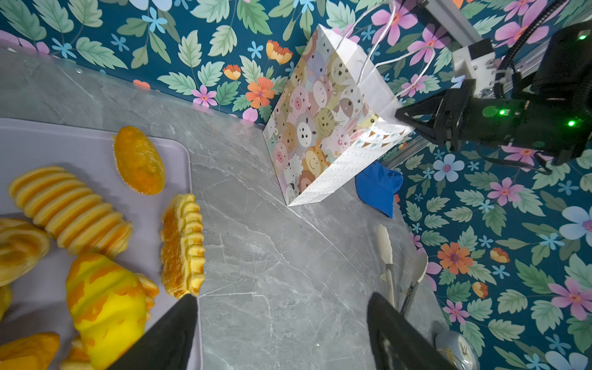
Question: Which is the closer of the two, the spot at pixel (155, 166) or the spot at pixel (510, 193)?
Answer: the spot at pixel (155, 166)

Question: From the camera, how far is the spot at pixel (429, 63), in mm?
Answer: 524 millimeters

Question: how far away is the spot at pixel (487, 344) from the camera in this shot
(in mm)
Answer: 547 millimeters

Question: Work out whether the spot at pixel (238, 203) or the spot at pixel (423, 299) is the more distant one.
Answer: the spot at pixel (423, 299)

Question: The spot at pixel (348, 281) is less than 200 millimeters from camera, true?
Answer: no

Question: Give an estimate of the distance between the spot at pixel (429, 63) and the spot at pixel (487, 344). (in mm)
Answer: 704 millimeters

